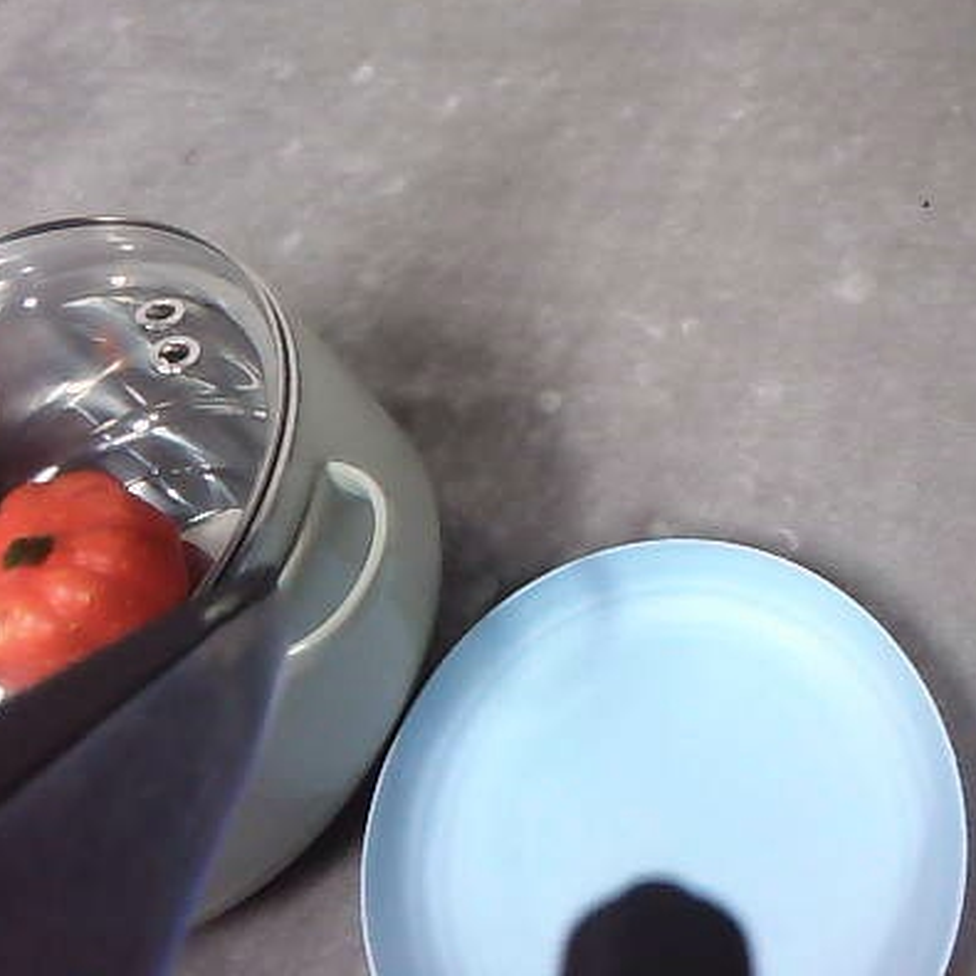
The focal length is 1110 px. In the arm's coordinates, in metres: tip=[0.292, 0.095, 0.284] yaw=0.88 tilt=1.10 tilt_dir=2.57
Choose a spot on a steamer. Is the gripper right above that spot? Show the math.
Steamer: pixel (324, 656)
Spot straight below the gripper: below the picture
Offset right in the picture ~ -0.128 m
Offset up in the picture ~ 0.082 m
Picture right, in the arm's axes = (cos(yaw), sin(yaw)) = (cos(0.88), sin(0.88)) = (0.637, 0.771)
Picture up, in the arm's axes = (-sin(yaw), cos(yaw)) = (-0.771, 0.637)
Move = offset right * picture right + offset up * picture up = -0.128 * (0.637, 0.771) + 0.082 * (-0.771, 0.637) = (-0.145, -0.046) m
Goal = tip + move = (0.292, 0.095) + (-0.145, -0.046) = (0.147, 0.049) m
Length of the move = sqrt((-0.145)**2 + (-0.046)**2) = 0.152 m
Lined up (within 0.02 m)? 0.152 >= 0.02, so no
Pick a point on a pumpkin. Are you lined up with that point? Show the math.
Pumpkin: pixel (63, 576)
Spot straight below the gripper: below the picture
Offset right in the picture ~ -0.234 m
Offset up in the picture ~ 0.127 m
Picture right, in the arm's axes = (cos(yaw), sin(yaw)) = (cos(0.88), sin(0.88)) = (0.637, 0.771)
Picture up, in the arm's axes = (-sin(yaw), cos(yaw)) = (-0.771, 0.637)
Move = offset right * picture right + offset up * picture up = -0.234 * (0.637, 0.771) + 0.127 * (-0.771, 0.637) = (-0.247, -0.100) m
Goal = tip + move = (0.292, 0.095) + (-0.247, -0.100) = (0.045, -0.005) m
Length of the move = sqrt((-0.247)**2 + (-0.100)**2) = 0.266 m
Lined up (within 0.02 m)? 0.266 >= 0.02, so no
